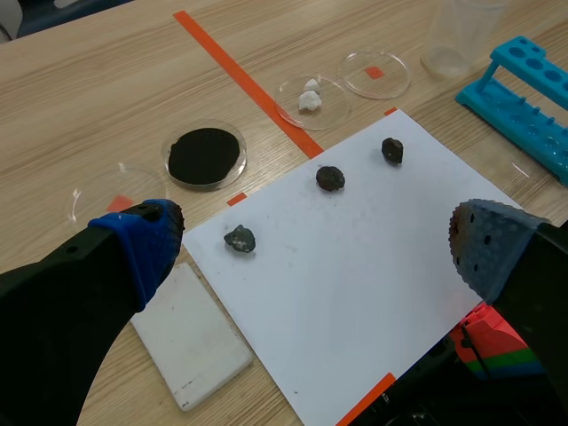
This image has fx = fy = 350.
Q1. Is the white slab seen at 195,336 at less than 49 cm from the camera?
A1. Yes.

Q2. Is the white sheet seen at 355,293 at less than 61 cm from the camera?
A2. Yes.

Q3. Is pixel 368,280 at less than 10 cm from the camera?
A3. No.

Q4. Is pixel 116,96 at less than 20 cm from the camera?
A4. No.

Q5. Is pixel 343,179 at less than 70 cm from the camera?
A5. Yes.

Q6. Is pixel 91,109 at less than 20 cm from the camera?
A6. No.

